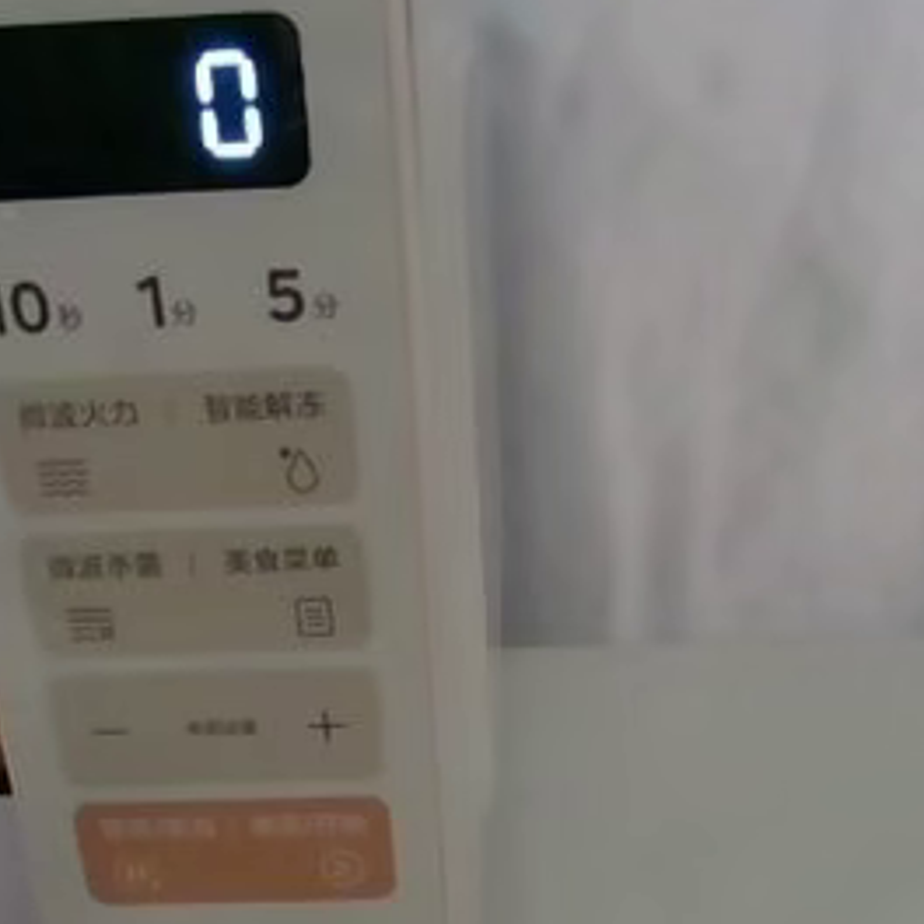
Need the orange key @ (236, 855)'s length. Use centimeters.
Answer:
5.9 cm.
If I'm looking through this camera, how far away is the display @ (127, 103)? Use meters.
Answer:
0.199 m.
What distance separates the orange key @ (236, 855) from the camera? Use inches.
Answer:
10.1 in.
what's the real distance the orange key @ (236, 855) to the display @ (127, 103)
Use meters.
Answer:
0.131 m.
